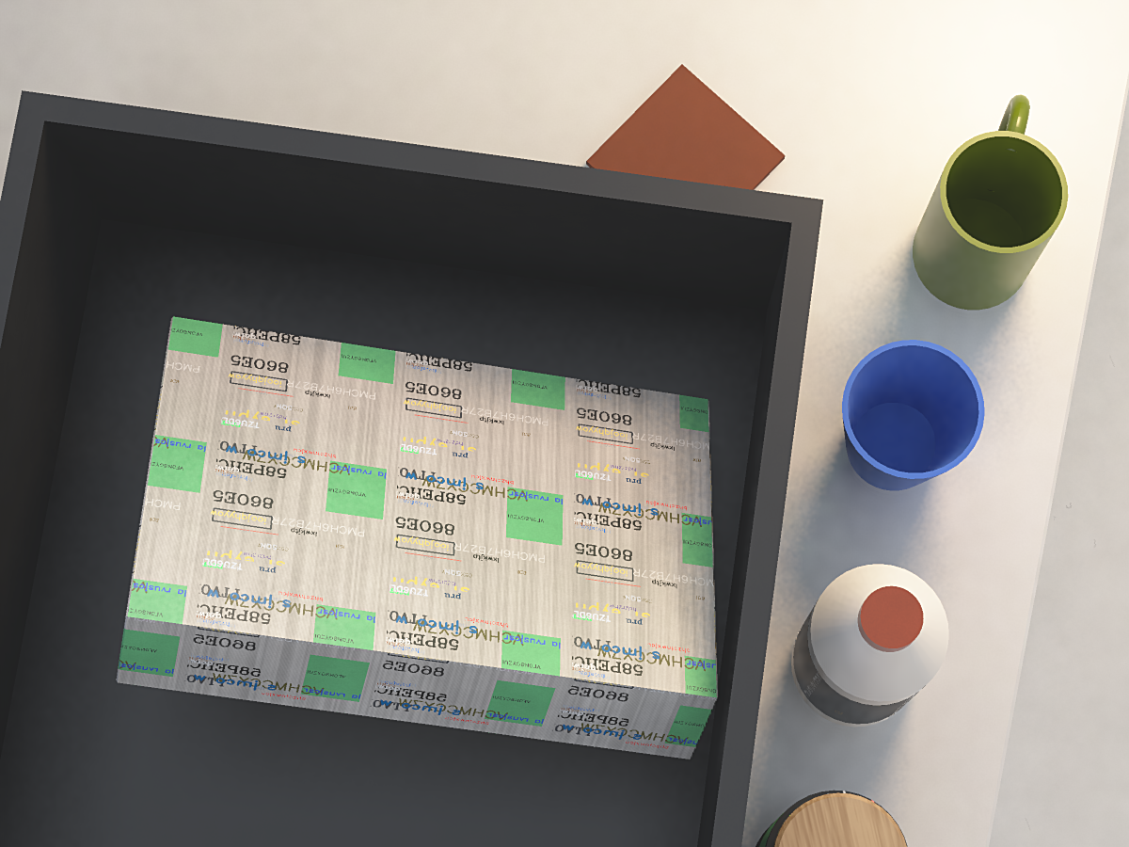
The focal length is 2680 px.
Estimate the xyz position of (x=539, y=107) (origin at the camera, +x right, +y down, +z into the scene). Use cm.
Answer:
(-1.4, -17.7, 150.6)

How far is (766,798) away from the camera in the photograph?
1.42 metres

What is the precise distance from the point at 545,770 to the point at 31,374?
13.36 inches

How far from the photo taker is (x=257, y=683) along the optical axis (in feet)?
4.22

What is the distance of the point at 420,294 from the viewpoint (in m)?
1.48

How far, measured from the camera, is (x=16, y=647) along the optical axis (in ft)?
4.68

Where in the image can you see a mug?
(994, 211)

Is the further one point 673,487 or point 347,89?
point 347,89

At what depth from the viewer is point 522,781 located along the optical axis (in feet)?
4.66

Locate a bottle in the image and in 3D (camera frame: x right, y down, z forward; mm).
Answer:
[869, 645], at (146, 106, 1283)

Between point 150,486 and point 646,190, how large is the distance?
0.28 metres

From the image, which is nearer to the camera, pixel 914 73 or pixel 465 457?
pixel 465 457

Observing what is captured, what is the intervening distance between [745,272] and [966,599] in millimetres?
215

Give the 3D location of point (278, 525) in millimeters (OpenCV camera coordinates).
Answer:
(-139, 50, 1303)

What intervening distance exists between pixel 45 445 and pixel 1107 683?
96.9cm

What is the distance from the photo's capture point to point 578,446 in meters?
1.38

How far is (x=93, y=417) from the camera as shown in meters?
1.46

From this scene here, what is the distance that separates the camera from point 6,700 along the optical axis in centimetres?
141.8
